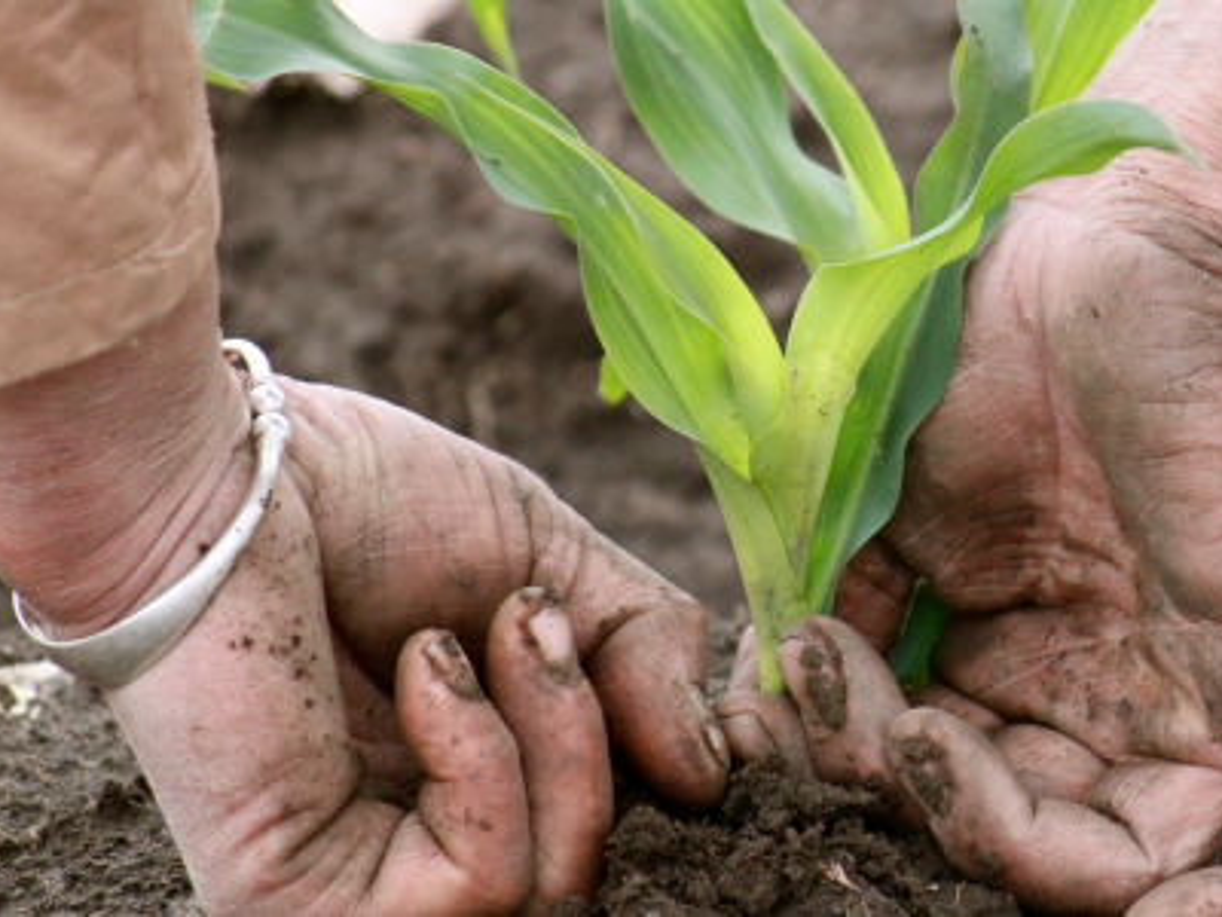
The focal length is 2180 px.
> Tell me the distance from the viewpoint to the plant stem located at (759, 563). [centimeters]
45.9 cm
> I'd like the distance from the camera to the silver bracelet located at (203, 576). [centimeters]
39.2 cm
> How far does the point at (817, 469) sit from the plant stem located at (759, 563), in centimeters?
2.5 cm
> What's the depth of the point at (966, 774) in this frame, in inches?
16.1 in
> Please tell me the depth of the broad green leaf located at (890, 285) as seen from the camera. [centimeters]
42.4 cm
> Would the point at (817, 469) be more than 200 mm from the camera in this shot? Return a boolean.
True
